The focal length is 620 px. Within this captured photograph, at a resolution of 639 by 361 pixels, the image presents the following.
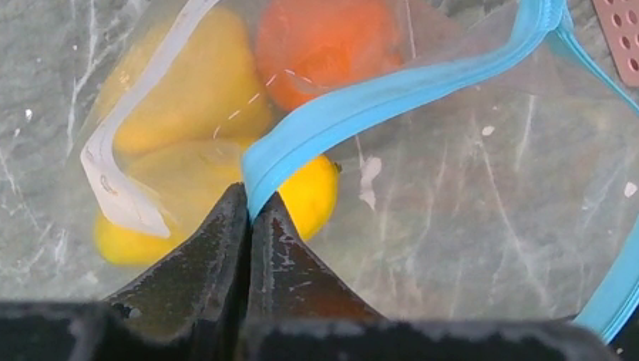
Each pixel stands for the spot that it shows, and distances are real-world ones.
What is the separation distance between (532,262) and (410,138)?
0.117m

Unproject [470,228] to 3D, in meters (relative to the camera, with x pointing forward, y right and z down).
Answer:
(0.408, 0.097, 0.030)

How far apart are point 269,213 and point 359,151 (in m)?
0.275

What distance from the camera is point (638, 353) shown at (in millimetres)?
435

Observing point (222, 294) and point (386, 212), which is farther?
point (386, 212)

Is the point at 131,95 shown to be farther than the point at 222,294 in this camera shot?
Yes

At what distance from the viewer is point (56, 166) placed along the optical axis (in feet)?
1.201

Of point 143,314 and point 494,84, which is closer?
point 143,314

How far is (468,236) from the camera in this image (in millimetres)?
409

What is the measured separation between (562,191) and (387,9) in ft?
0.547

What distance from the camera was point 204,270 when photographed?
0.304 ft

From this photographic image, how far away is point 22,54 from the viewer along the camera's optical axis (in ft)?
1.162

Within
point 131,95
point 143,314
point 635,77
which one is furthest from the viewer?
point 635,77

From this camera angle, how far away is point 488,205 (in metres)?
0.408

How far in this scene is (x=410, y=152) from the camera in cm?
39.6

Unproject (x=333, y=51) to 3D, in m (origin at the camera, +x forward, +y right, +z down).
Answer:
(0.368, 0.008, -0.078)

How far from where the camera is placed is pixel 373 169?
0.395m

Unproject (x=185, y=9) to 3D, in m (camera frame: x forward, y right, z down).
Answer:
(0.364, -0.082, -0.105)

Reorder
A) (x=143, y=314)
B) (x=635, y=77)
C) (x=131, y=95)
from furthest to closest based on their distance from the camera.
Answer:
1. (x=635, y=77)
2. (x=131, y=95)
3. (x=143, y=314)

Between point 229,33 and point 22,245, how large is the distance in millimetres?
182

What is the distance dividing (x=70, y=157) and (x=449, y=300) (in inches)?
10.12

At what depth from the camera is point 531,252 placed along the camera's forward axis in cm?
41.6

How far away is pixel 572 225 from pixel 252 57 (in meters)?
0.237
